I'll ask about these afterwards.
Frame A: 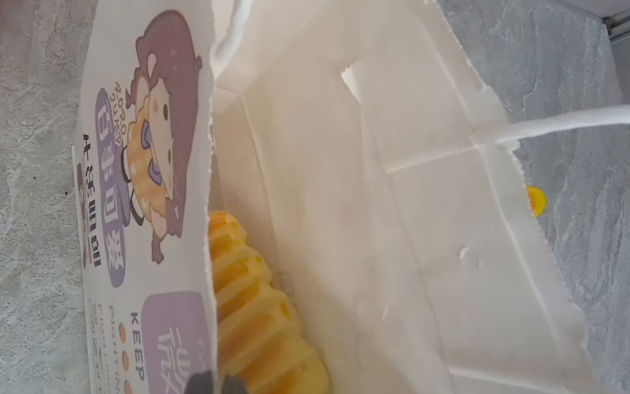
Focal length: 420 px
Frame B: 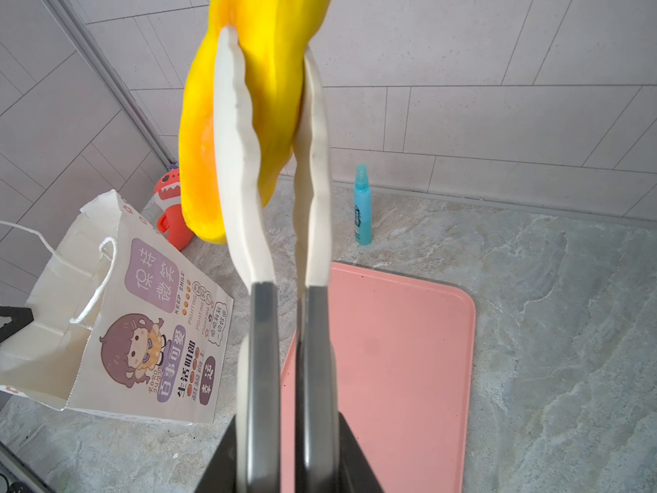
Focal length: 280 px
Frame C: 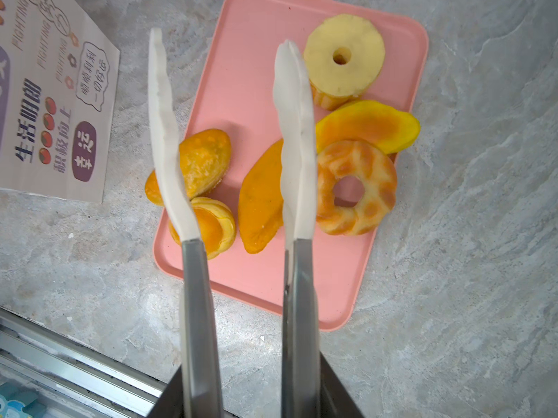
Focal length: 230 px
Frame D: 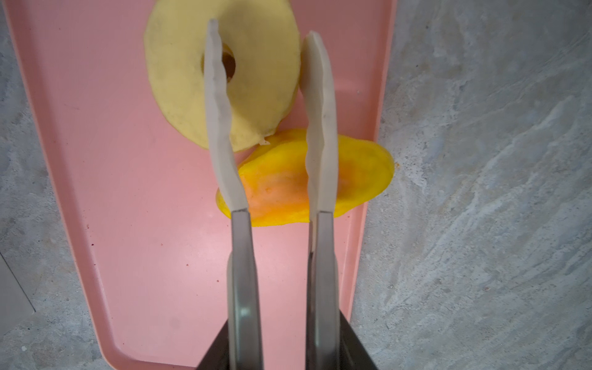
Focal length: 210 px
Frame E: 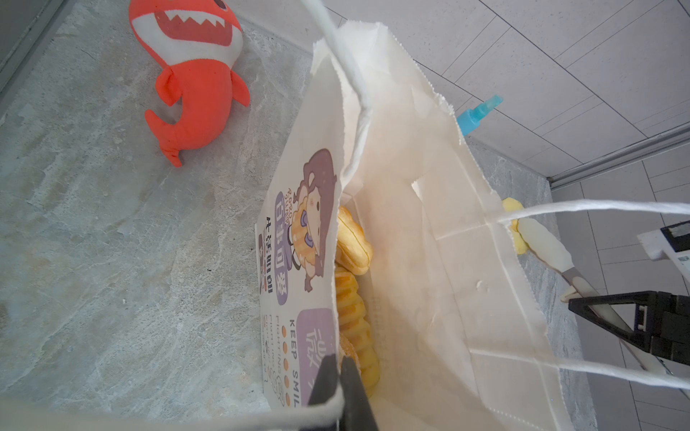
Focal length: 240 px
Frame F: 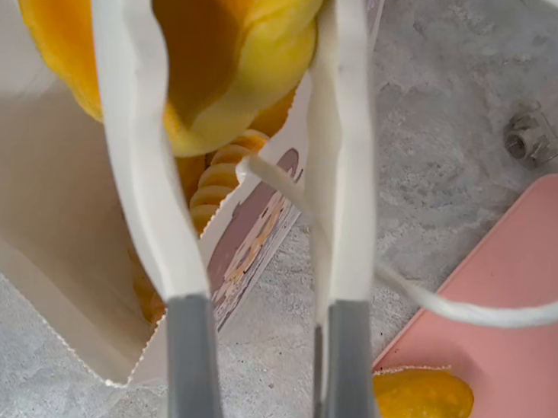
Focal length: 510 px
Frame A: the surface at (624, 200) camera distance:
76 cm
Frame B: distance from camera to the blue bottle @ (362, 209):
50 cm
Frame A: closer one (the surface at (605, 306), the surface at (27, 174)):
the surface at (27, 174)
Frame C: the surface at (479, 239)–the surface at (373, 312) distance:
15 cm
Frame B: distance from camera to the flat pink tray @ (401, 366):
45 cm
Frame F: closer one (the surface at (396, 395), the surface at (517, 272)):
the surface at (396, 395)
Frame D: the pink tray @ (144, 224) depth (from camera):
20 cm
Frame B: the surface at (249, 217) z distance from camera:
9 cm
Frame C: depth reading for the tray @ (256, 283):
30 cm
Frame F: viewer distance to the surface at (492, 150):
46 cm
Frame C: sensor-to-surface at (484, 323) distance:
31 cm
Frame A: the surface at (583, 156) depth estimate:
72 cm
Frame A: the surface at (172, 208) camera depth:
11 cm
